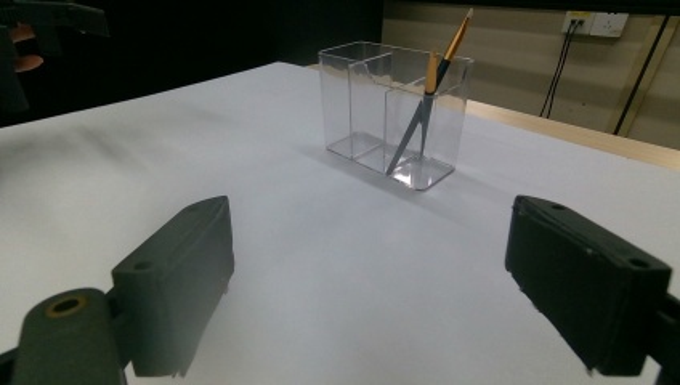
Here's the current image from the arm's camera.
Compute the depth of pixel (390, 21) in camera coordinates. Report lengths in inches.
About 66.7 in
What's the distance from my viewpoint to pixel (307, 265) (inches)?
About 9.2 in
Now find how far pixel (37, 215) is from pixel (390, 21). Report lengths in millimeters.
About 1714 mm
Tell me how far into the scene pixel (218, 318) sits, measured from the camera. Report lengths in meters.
About 0.203 m
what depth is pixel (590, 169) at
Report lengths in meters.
About 0.318 m
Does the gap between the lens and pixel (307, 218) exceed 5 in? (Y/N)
Y
